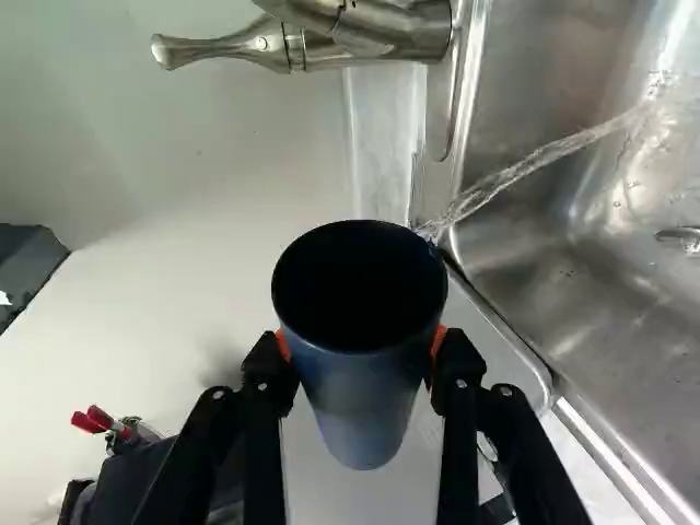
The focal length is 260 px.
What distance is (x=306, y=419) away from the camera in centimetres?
43.9

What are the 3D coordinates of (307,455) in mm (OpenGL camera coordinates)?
(-80, -278, -398)

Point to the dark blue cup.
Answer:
(365, 399)

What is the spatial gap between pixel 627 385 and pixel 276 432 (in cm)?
31.7

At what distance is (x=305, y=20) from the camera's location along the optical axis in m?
0.172

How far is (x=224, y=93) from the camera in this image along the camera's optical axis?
12.75 inches

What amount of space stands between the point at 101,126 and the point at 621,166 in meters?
0.638

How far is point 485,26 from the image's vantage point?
0.233 m

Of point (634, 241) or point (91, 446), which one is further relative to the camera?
point (91, 446)

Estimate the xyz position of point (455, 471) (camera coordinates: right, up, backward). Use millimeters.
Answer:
(33, -68, -89)

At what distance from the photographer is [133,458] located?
1.448 feet

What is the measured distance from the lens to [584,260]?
35.4cm

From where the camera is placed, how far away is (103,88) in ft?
0.932

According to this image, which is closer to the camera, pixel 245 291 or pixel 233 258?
pixel 233 258

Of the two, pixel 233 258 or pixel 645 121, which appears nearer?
pixel 645 121

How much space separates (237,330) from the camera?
564 mm

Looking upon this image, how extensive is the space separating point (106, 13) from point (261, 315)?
475mm

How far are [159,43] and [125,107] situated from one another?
6.93 inches
